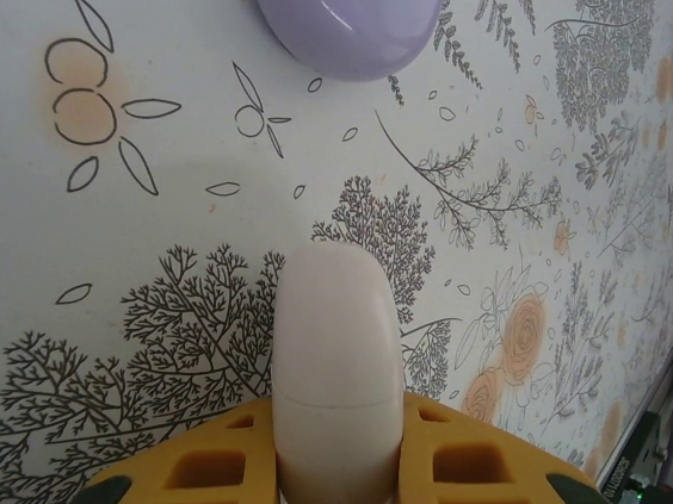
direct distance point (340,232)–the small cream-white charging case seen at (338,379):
57 millimetres
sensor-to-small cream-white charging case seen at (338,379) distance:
66 millimetres
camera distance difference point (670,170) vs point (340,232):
249 millimetres
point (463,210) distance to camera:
158 millimetres
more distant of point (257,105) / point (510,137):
point (510,137)
